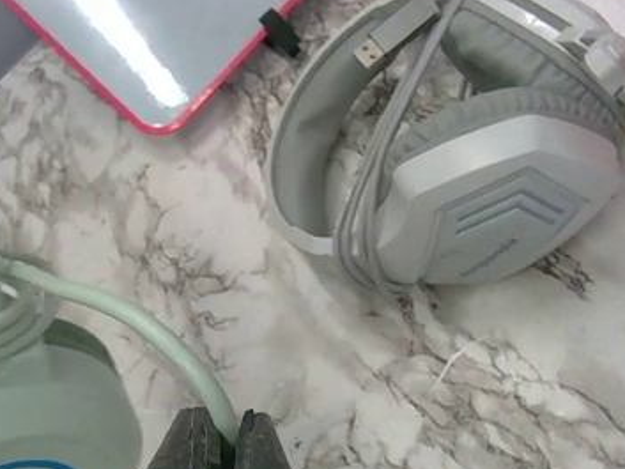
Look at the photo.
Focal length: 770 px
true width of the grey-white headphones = 16.4 cm
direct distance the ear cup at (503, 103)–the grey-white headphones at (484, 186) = 3.8 cm
